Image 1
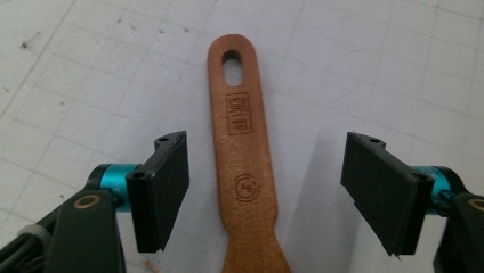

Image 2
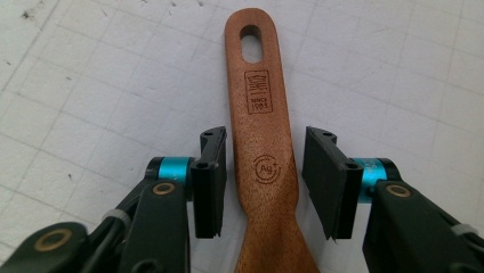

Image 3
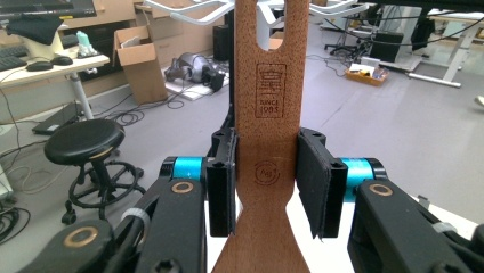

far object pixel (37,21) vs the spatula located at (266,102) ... pixel (37,21)
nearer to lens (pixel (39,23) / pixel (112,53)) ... pixel (39,23)
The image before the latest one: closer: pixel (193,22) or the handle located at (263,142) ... the handle located at (263,142)
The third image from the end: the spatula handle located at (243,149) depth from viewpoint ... 11.1 centimeters
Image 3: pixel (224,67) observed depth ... 274.7 centimeters
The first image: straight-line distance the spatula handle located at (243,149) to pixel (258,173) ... 1.2 centimeters
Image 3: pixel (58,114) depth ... 199.7 centimeters
